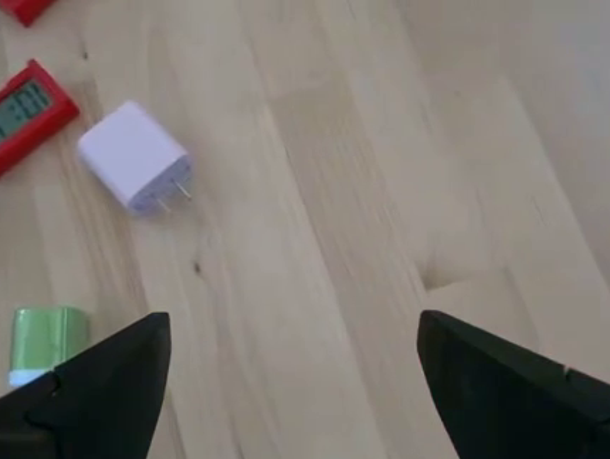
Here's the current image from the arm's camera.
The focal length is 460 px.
Q1. 4 in wide hole, the white plug adapter at (128, 149) pass or not
Reply YES or NO.
A1. YES

Q2. Find the distance between the white plug adapter at (128, 149) and the green block at (50, 327). I need it in inches.
A2. 3.6

